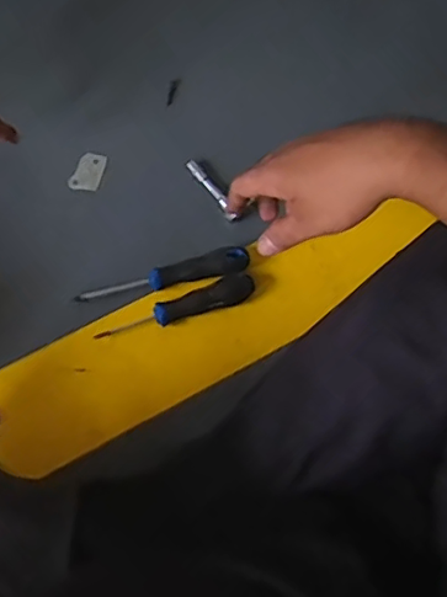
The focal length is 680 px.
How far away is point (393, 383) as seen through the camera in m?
0.48

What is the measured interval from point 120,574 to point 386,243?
369 millimetres

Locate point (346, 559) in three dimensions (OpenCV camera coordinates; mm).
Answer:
(82, 170, 490)

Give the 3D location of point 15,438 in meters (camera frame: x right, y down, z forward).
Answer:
(-0.180, 0.118, 0.619)

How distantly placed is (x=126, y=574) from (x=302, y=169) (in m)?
0.30

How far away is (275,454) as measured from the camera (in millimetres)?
519

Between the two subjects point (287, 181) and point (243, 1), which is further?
point (243, 1)

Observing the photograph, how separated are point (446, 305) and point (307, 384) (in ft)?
0.39

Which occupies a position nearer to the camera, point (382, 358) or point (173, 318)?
point (382, 358)

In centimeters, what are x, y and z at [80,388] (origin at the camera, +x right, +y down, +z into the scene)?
(-12.9, 7.8, 64.0)

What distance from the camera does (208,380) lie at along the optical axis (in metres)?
0.67

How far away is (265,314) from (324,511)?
22.1cm

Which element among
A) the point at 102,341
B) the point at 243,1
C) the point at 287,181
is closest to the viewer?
the point at 287,181

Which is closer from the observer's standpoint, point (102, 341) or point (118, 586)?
point (118, 586)

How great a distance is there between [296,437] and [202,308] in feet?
0.61

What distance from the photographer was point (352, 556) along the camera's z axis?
0.49 m

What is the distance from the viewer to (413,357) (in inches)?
18.83

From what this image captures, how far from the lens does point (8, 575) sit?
0.50 m

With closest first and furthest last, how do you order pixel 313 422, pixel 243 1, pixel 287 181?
pixel 287 181 < pixel 313 422 < pixel 243 1

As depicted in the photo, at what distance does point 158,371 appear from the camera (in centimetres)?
65.1

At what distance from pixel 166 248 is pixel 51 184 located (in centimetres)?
16.6

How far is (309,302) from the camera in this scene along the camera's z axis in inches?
26.74

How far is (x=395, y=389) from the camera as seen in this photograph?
484 millimetres
